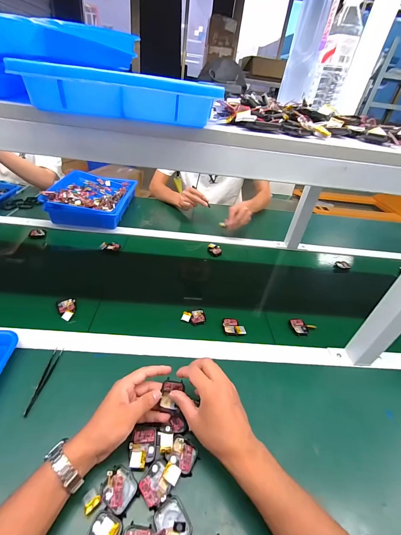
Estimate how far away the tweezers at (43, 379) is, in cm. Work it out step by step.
Edge pixels: (59, 349), (24, 418)
True size parallel to the image plane ≈ 13.5 cm
Size in the image = sqrt((59 - 24)^2 + (418 - 349)^2) = 77 px
Focal length ≈ 250 px
Depth = focal length * true size / size in the image = 250 * 13.5 / 77 = 43.8 cm
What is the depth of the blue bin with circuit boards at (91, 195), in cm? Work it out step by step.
Edge pixels: (41, 194), (129, 205)
True size parallel to the image plane ≈ 34.7 cm
Size in the image = sqrt((129 - 41)^2 + (205 - 194)^2) = 89 px
Depth = focal length * true size / size in the image = 250 * 34.7 / 89 = 97.5 cm
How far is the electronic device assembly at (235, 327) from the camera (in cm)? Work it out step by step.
Edge pixels: (222, 327), (244, 327)
True size parallel to the image plane ≈ 5.1 cm
Size in the image = 244 - 222 = 22 px
Depth = focal length * true size / size in the image = 250 * 5.1 / 22 = 58.0 cm
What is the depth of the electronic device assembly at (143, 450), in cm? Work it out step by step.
Edge pixels: (143, 424), (141, 470)
True size parallel to the image plane ≈ 6.8 cm
Size in the image = sqrt((143 - 141)^2 + (470 - 424)^2) = 46 px
Depth = focal length * true size / size in the image = 250 * 6.8 / 46 = 37.0 cm
